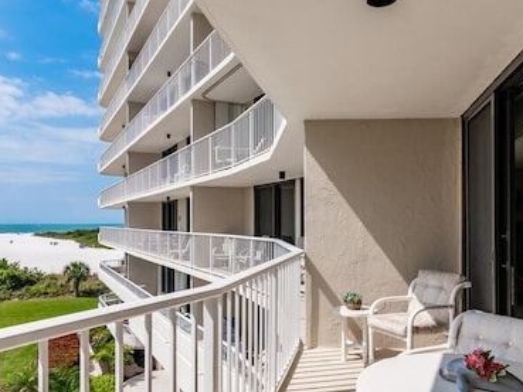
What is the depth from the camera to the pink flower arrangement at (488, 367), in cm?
169.9
